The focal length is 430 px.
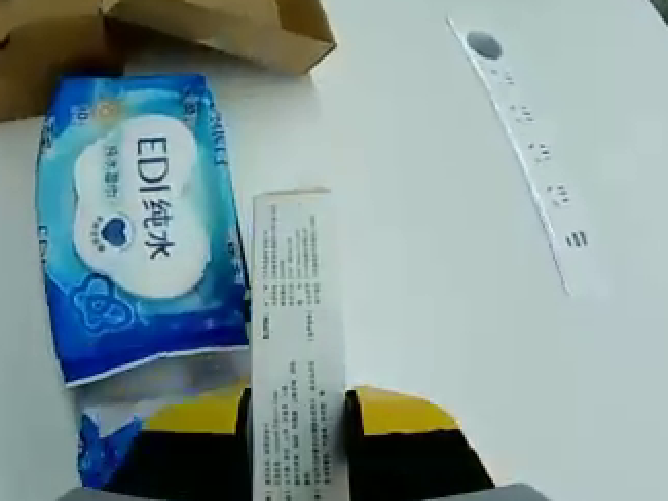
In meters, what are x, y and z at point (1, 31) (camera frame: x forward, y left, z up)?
(0.266, 0.299, 0.189)

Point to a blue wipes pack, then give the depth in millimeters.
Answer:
[136, 220], 212 millimeters

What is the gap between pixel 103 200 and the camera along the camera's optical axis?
20.9 centimetres

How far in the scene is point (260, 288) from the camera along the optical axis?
0.436 ft

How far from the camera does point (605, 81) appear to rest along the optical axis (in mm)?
425

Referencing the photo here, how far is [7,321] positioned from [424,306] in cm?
26.7

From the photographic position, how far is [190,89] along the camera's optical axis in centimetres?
24.6

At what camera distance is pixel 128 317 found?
0.647 feet

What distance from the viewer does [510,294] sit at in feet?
0.969

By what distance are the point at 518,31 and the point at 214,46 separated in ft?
1.152

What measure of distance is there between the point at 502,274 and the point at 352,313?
11.7 centimetres

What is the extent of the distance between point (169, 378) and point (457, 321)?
0.183m

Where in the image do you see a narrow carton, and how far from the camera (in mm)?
(299, 352), 123 mm

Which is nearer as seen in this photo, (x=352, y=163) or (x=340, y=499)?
(x=340, y=499)

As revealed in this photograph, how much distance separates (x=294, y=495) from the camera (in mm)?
102

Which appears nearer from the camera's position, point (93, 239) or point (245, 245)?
point (93, 239)

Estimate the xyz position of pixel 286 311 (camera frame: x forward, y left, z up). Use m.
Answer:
(0.129, 0.014, -0.018)

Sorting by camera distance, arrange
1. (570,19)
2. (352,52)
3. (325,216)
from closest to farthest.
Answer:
(325,216)
(352,52)
(570,19)

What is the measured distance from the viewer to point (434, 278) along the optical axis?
28.6 centimetres
